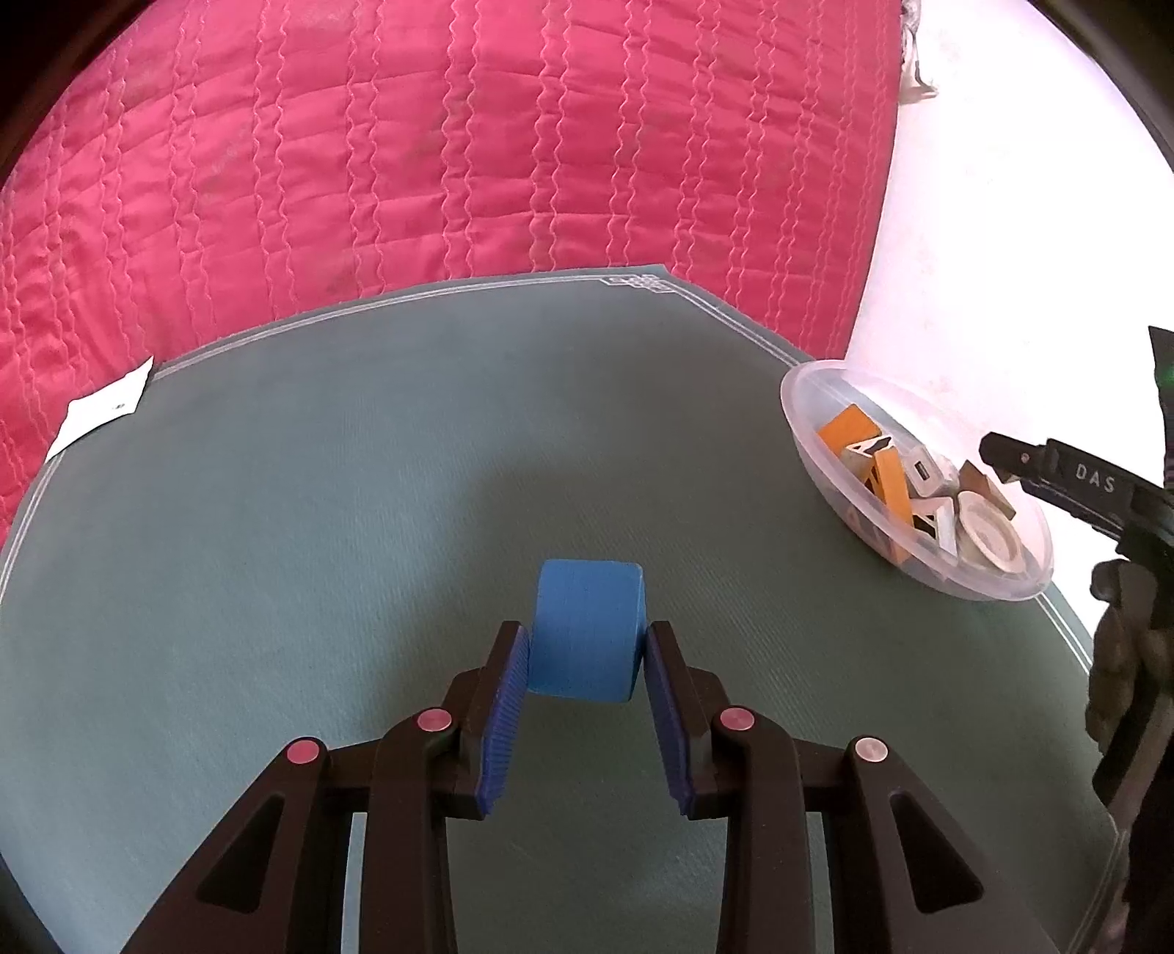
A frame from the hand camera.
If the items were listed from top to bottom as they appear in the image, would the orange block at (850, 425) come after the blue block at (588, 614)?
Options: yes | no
no
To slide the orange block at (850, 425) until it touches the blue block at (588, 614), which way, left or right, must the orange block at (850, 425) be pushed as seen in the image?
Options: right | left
left
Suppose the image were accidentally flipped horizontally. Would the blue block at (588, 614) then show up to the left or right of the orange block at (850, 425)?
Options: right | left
right
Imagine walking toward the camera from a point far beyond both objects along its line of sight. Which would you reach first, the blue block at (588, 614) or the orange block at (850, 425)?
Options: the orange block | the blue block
the orange block
